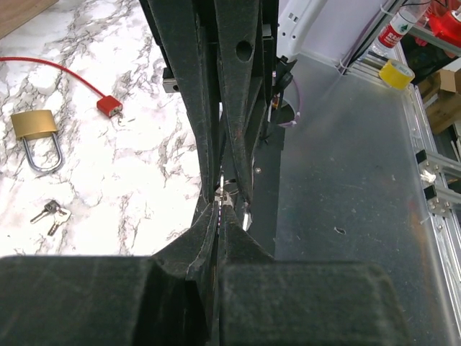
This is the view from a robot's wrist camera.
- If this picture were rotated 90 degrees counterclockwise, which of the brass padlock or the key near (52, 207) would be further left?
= the brass padlock
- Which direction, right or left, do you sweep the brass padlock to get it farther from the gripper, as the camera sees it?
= left
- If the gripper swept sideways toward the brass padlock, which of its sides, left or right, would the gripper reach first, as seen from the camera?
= right
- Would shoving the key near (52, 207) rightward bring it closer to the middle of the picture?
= yes
